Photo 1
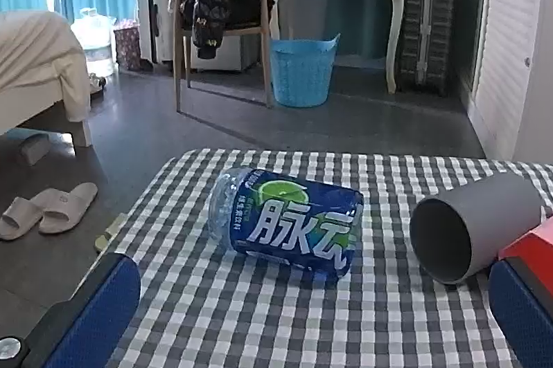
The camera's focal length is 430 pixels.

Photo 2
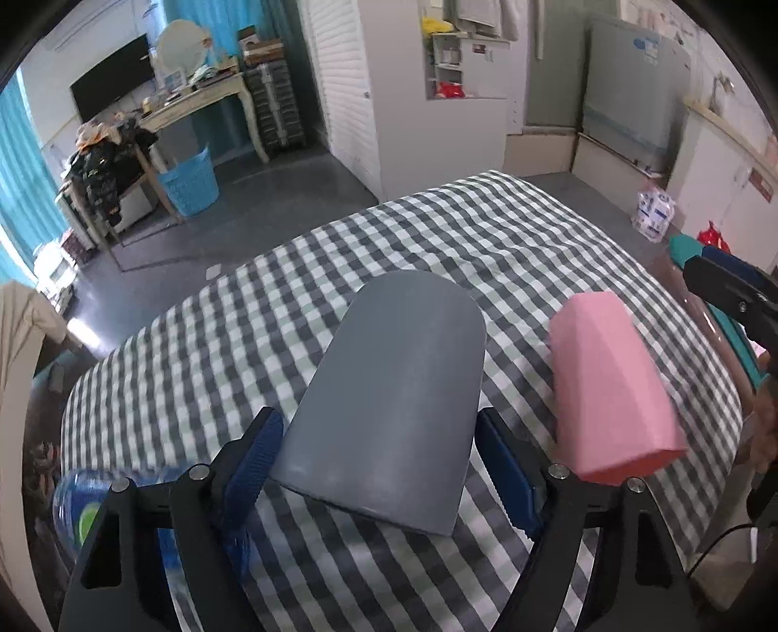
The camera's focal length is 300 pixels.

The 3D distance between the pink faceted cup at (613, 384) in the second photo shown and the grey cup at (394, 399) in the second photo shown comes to 3 in.
